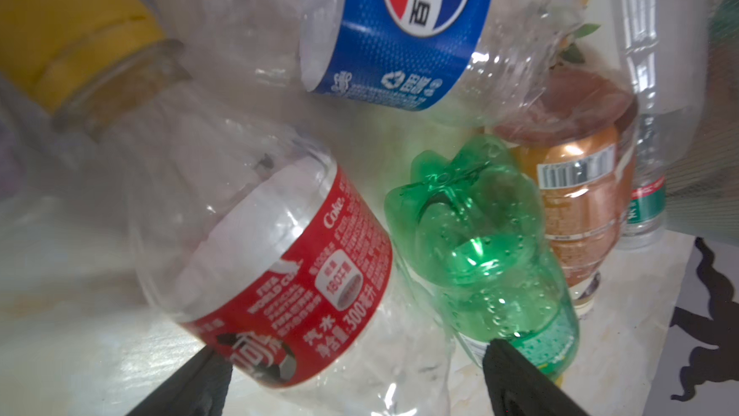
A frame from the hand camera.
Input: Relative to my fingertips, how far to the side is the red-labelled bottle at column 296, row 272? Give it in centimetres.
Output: left 1.3
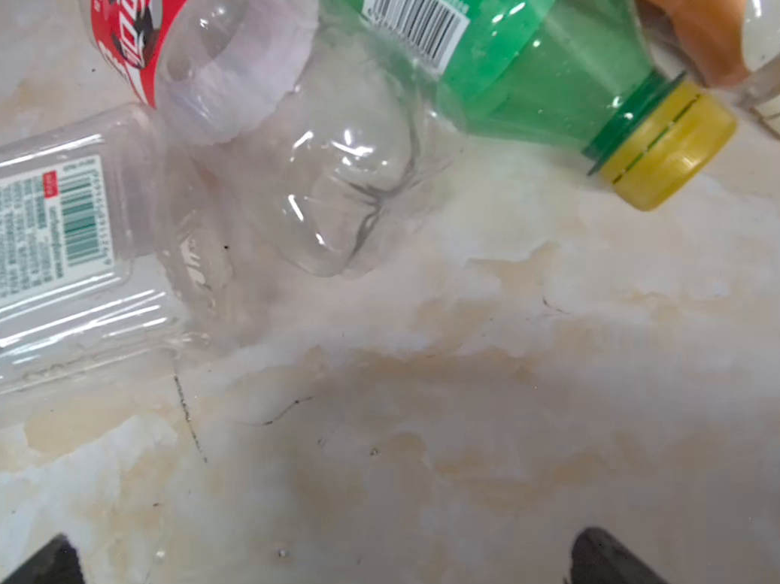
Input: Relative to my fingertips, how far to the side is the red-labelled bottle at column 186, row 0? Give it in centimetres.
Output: left 3.2
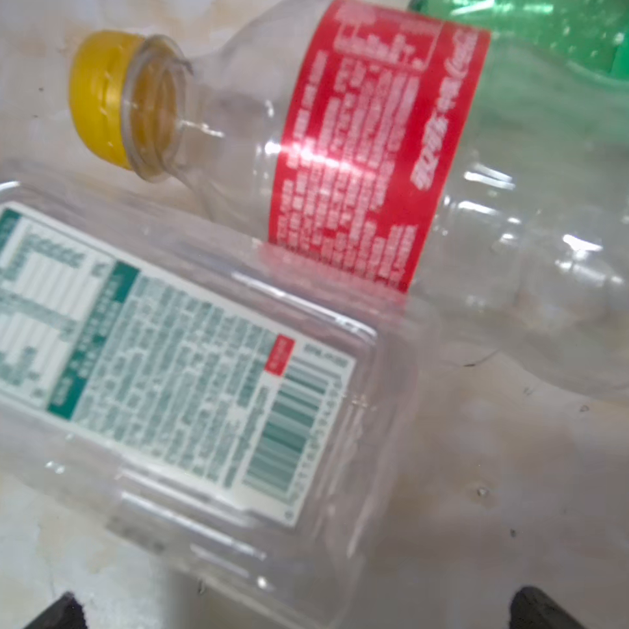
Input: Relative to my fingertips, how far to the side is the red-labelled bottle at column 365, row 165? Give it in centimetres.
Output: right 1.4
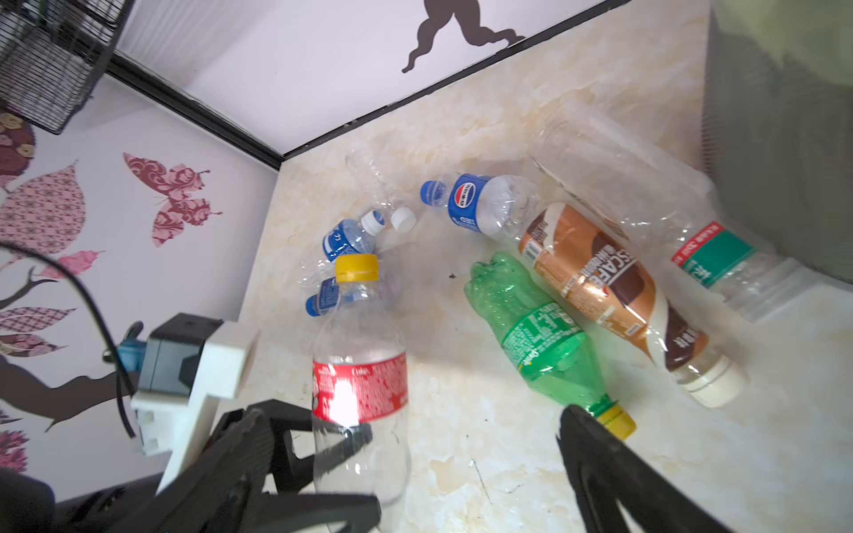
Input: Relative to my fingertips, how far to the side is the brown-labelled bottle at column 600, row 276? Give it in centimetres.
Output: right 14.0
